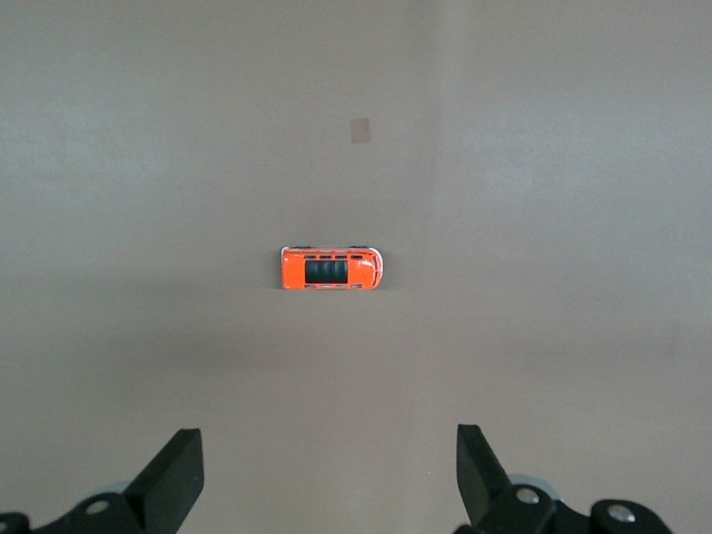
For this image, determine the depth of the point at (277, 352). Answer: Roughly 57.4 cm
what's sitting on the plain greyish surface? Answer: a small orange toy vehicle
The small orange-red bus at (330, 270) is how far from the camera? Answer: Roughly 50.9 cm
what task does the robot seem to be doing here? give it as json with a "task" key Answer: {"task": "probably reaching down to pick up the toy vehicle, with the gripper open and not touching it yet"}
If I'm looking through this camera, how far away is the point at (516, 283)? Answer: Roughly 57.4 cm
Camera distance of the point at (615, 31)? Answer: Roughly 53.6 cm
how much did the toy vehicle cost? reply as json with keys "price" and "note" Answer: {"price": null, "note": "can't tell the price from a photo"}
